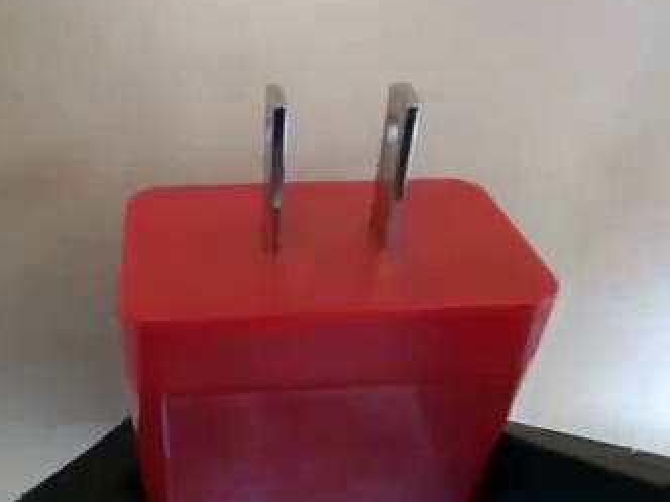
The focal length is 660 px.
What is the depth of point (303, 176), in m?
0.103
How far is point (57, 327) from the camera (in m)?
0.102
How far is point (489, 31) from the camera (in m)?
0.101
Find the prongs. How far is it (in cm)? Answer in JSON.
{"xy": [394, 166], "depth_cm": 7.1}
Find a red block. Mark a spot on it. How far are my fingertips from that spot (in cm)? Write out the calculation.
Where the fingertips would meet: at (312, 446), depth ≈ 10.9 cm
Red block: at (315, 386), depth ≈ 7.3 cm
Forward = object depth - fingertip depth = 7.3 - 10.9 = -3.6 cm
Right of the fingertips ≈ -0.3 cm
Down from the fingertips ≈ -1.3 cm
Straight-line distance = √(forward² + right² + down²) = √((-3.6)² + (-0.3)² + (-1.3)²) = 3.8 cm
